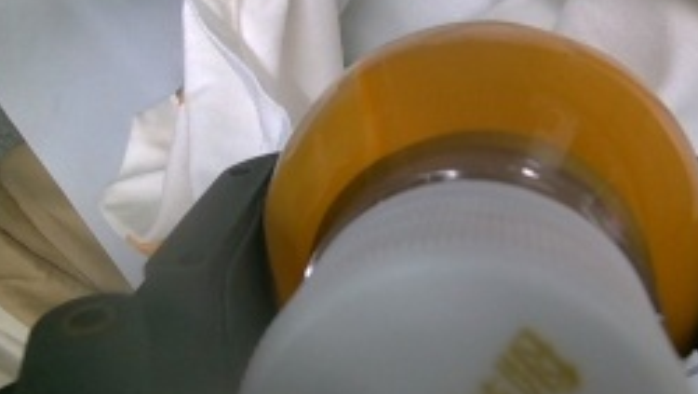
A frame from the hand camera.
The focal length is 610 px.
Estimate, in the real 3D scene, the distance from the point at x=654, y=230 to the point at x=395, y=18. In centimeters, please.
22.6 cm.
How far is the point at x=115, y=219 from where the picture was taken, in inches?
11.3 in.
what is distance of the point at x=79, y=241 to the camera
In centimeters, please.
45.0 cm.
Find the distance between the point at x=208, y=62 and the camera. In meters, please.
0.223 m.
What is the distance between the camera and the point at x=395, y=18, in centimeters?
28.3 cm.
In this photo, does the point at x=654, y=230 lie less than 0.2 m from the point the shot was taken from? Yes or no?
Yes.
